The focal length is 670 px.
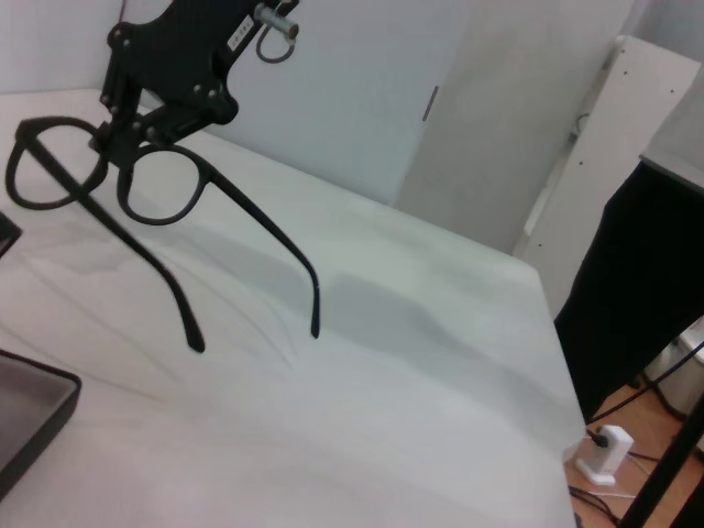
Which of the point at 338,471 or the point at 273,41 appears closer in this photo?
the point at 338,471

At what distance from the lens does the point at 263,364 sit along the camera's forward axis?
15.09 inches

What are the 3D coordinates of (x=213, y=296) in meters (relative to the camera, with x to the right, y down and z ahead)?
(-0.086, 0.019, 0.438)

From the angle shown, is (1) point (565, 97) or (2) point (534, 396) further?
(1) point (565, 97)

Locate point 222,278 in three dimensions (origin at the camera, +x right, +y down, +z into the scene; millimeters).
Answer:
(-85, 8, 467)

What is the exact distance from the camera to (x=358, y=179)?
0.843m

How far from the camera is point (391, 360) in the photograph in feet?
1.465

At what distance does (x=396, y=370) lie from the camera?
436 millimetres

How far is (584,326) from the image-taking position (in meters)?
1.074

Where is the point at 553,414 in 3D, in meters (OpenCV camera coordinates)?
(0.142, 0.100, 0.459)

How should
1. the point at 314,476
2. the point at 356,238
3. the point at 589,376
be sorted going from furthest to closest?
the point at 589,376
the point at 356,238
the point at 314,476

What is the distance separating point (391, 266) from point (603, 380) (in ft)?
2.024

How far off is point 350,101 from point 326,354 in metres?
0.469

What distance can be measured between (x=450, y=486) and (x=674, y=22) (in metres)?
2.702

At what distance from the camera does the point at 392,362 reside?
44.4 centimetres

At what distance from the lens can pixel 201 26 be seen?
379 millimetres

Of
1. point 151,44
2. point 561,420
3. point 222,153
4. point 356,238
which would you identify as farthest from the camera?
point 222,153

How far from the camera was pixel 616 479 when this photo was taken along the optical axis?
1722mm

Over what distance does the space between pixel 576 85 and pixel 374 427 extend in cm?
159.2

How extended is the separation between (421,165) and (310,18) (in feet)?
3.344

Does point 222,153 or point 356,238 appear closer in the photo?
point 356,238

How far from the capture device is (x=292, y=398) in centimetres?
36.2

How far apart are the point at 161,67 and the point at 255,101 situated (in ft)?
1.485
